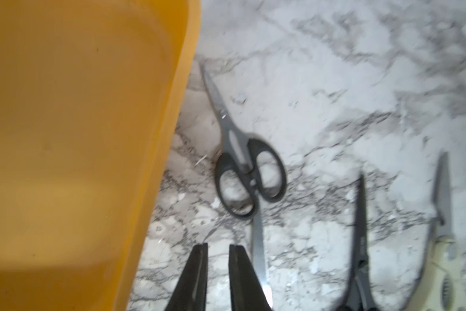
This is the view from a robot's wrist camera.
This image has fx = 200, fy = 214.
- remaining stroke from fingertips to the shallow yellow-orange plastic storage box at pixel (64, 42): 0.086 m
- end effector centering move for the scissors at pixel (251, 147): right by 0.027 m, up by 0.011 m
- the shallow yellow-orange plastic storage box lateral side vs the fingertips: left
- tool tip to the scissors at pixel (251, 147) along axis: 0.080 m
